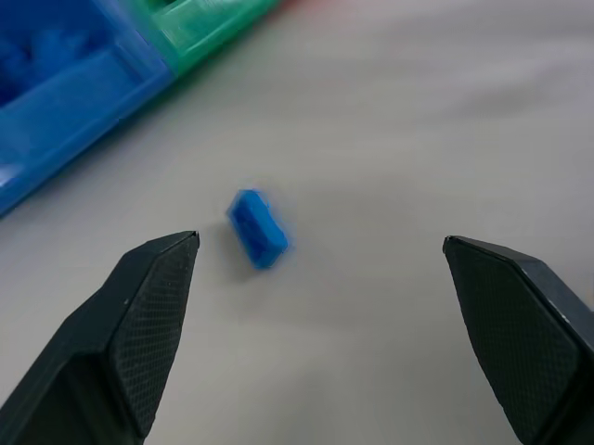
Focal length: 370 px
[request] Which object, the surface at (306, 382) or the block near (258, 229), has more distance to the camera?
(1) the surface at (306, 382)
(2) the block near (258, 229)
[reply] 2
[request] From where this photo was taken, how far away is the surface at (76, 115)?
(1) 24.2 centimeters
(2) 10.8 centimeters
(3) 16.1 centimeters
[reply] 3
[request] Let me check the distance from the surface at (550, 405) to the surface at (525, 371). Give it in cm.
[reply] 0.7 centimeters.
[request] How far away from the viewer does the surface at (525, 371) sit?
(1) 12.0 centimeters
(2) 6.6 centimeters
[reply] 2
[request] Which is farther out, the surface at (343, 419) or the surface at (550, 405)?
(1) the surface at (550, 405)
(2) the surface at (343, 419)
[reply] 2
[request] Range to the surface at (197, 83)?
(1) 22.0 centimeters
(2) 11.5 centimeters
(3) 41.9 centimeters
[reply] 1
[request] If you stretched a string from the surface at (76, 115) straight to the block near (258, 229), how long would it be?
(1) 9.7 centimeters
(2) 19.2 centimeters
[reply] 1
